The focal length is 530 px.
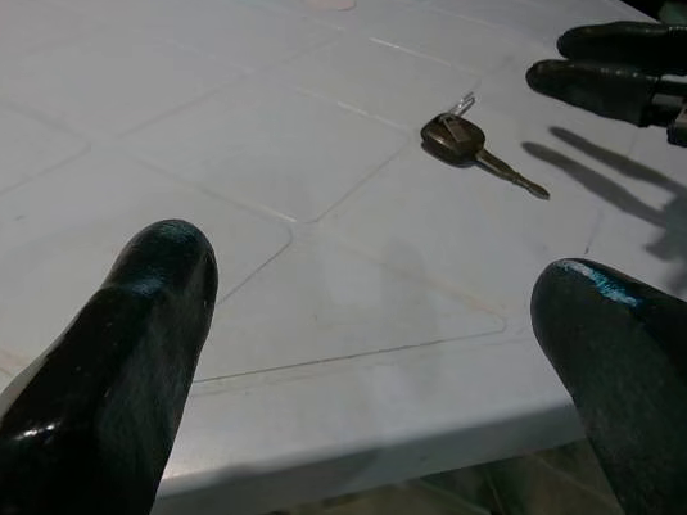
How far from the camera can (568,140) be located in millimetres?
323

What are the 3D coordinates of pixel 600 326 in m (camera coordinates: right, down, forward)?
(0.041, 0.011, 0.082)

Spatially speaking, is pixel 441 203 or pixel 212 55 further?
pixel 212 55

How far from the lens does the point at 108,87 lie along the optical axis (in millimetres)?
286

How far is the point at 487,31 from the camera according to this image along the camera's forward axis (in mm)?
451

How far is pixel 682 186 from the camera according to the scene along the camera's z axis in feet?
0.995

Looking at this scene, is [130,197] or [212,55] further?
[212,55]

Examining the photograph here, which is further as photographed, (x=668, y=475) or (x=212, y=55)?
(x=212, y=55)

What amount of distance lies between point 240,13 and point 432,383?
0.331 m

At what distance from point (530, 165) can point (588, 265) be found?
22.3cm

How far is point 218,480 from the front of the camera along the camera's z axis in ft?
0.486

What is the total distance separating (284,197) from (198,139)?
0.201ft

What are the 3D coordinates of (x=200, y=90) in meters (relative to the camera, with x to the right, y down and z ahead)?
(-0.083, -0.097, 0.300)

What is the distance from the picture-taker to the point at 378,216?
0.794 ft

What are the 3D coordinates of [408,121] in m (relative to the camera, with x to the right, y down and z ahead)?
(0.039, -0.082, 0.311)

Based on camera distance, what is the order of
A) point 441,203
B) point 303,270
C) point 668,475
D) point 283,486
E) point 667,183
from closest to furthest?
1. point 668,475
2. point 283,486
3. point 303,270
4. point 441,203
5. point 667,183

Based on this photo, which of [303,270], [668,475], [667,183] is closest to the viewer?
[668,475]

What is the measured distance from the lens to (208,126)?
0.898ft

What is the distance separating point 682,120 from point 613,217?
6.8 cm

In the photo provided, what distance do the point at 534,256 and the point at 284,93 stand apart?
0.175 meters

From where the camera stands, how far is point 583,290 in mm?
87

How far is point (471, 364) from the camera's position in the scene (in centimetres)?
19.1

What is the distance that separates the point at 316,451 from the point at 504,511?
33.78 inches
